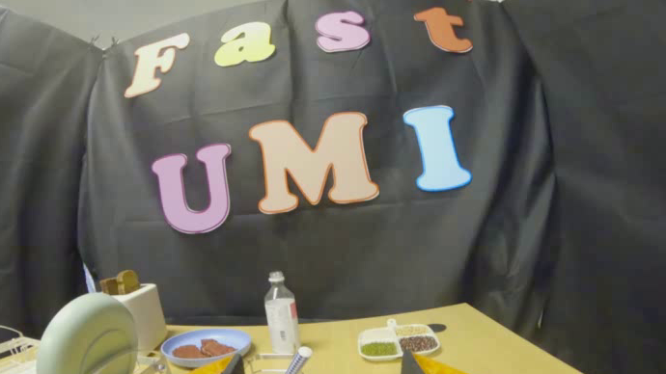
**Question:** Any idea how far the spot at pixel [359, 371] is from the spot at pixel [279, 164], in inches?
**Answer:** 28.2

**Question:** Any idea how far the spot at pixel [485, 154] is from the spot at pixel [210, 314], in inches?
**Answer:** 41.3

**Question:** Any idea how far the spot at pixel [580, 224] is from the spot at pixel [310, 85], in inches?
**Answer:** 39.1

**Question:** Ranking the spot at pixel [310, 85] and the spot at pixel [485, 154] by distance from the camera, which comes out farther?
**Answer:** spot at pixel [310, 85]

**Question:** Assess if the spot at pixel [210, 314] is at a larger distance from the camera than the spot at pixel [580, 224]. Return a boolean.
**Answer:** true

**Question:** Need to know the nearer one: the spot at pixel [455, 206] or the spot at pixel [359, 371].
**Answer:** spot at pixel [359, 371]

